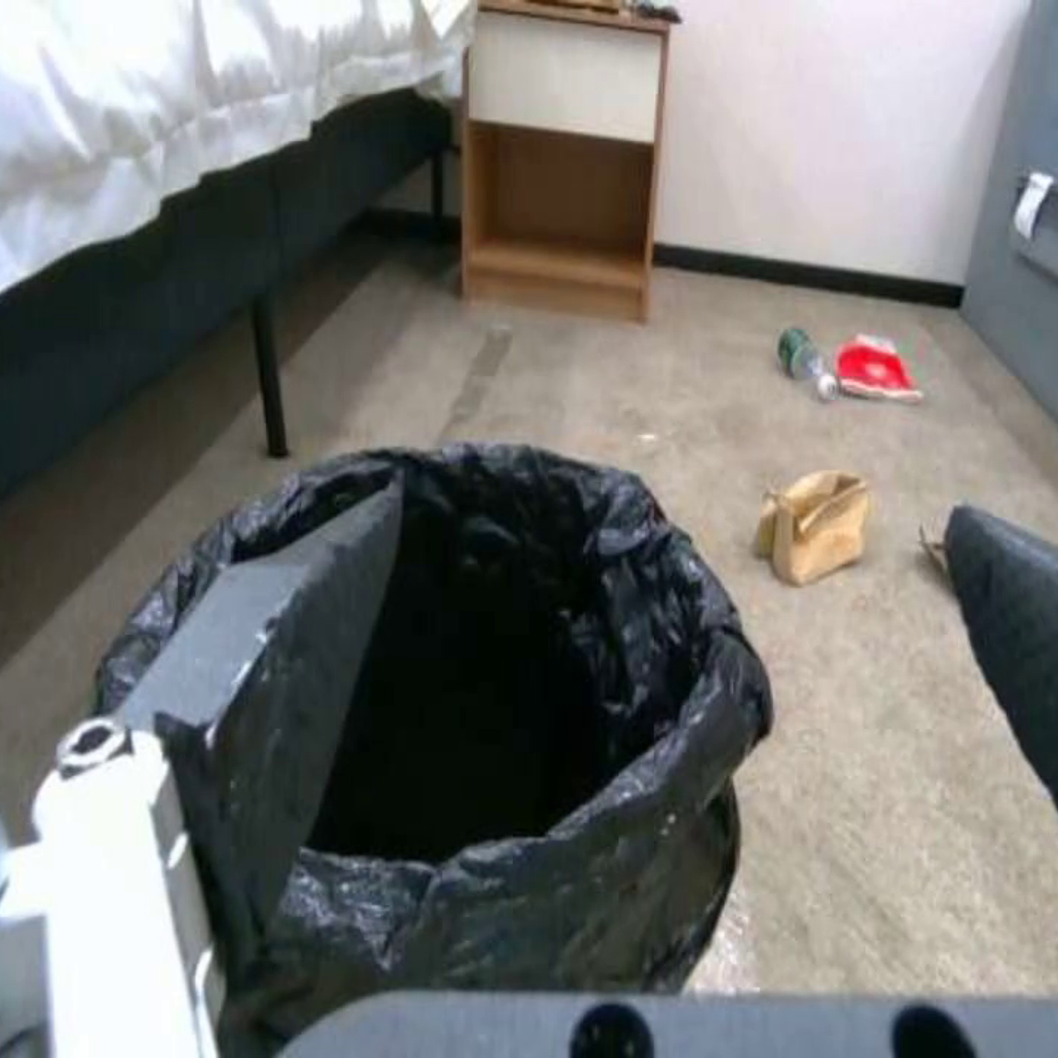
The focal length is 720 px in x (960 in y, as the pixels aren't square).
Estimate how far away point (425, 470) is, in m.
0.403
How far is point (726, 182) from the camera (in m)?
1.784
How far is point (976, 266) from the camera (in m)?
1.737
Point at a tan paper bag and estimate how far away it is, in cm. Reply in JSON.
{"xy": [811, 519], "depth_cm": 90.4}
